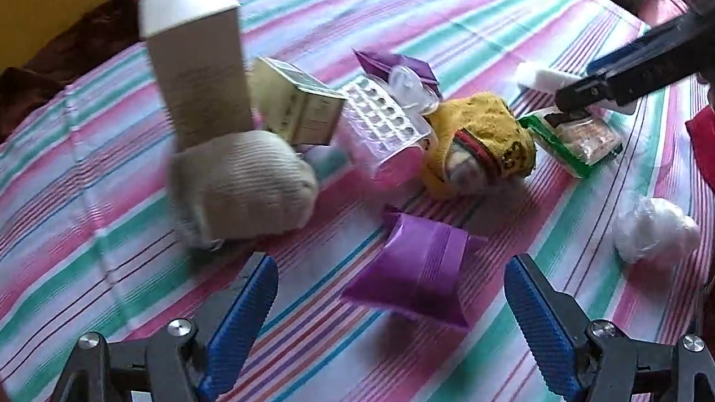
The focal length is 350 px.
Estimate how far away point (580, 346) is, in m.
0.07
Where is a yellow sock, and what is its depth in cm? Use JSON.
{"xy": [482, 140], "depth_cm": 18.1}
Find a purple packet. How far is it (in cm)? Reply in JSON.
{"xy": [415, 270], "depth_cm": 14.2}
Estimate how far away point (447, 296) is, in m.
0.14
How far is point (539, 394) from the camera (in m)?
0.13
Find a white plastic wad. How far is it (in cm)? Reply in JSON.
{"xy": [652, 230], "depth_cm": 16.0}
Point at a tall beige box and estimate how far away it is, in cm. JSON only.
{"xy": [194, 61], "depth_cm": 14.9}
